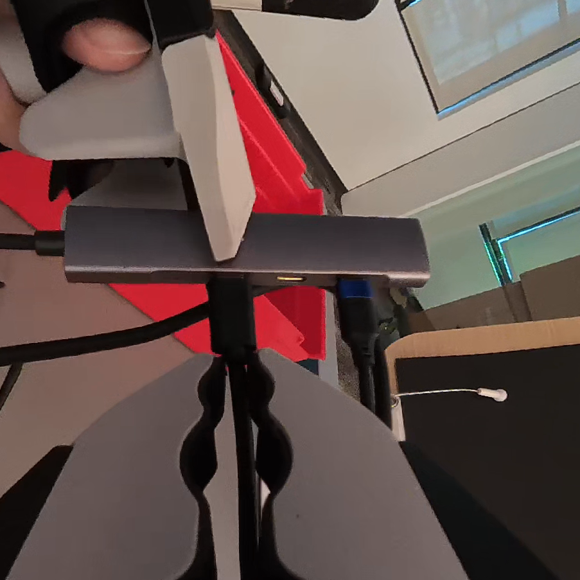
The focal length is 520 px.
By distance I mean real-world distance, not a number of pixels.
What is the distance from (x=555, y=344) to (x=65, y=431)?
0.400 metres

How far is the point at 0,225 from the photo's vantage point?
318 mm

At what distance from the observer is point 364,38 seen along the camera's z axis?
3106 mm

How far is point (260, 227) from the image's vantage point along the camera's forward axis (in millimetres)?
155

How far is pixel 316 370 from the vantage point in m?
0.672

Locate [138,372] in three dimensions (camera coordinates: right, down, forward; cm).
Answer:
(-11.7, 6.6, 37.8)

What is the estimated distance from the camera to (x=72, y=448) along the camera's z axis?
88 millimetres

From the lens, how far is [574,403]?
0.429 meters

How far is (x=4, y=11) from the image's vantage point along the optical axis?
0.187 meters

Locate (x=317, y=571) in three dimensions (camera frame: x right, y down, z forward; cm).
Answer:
(0.4, 4.0, 6.6)

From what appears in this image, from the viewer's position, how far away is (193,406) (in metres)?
0.102

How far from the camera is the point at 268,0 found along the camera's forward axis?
24.2cm

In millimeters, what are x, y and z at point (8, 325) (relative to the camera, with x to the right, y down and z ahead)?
(-169, 23, 295)
